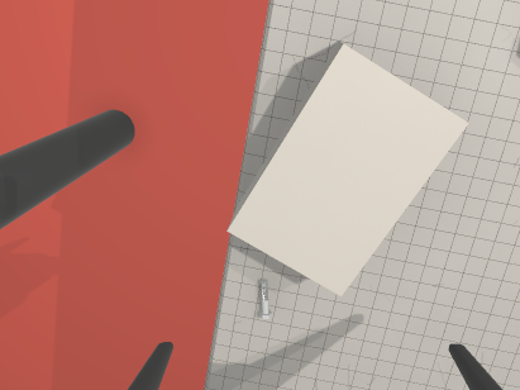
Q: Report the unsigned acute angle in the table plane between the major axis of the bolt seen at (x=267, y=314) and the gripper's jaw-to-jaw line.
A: 87°
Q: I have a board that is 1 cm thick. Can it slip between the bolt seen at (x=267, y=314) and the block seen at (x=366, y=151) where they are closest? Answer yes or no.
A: yes
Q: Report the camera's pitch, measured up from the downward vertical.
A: 21°
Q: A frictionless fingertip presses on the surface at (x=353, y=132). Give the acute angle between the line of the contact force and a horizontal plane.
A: 90°
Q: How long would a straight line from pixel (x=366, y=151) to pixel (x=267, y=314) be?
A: 9 cm
